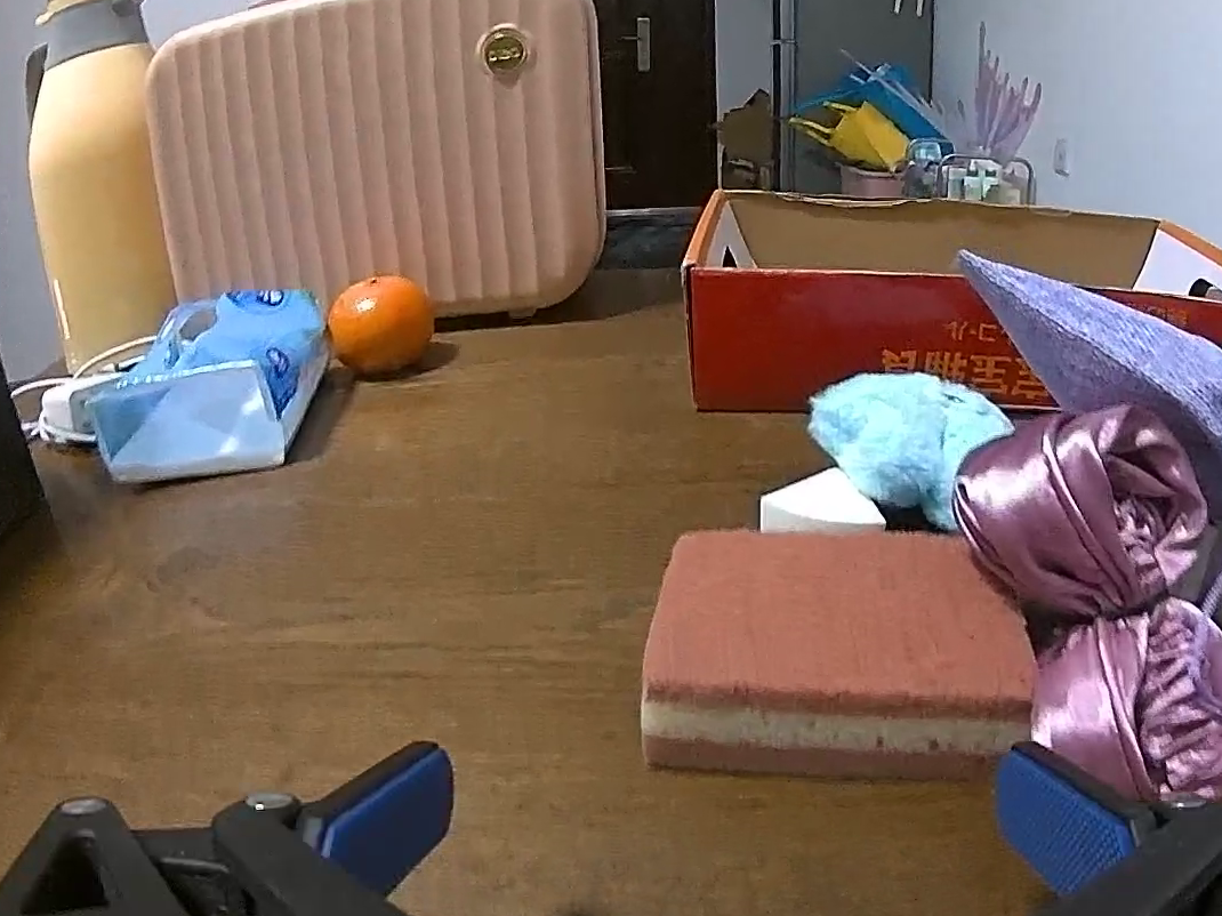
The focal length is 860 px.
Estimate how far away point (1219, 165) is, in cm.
113.0
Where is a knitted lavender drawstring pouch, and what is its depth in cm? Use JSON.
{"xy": [1141, 382], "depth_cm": 19.2}
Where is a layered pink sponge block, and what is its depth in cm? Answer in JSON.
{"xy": [835, 649], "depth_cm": 20.7}
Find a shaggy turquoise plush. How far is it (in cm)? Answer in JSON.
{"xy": [906, 436], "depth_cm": 28.9}
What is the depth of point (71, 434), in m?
0.388
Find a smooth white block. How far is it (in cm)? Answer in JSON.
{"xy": [813, 501], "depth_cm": 28.8}
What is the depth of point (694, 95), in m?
4.279
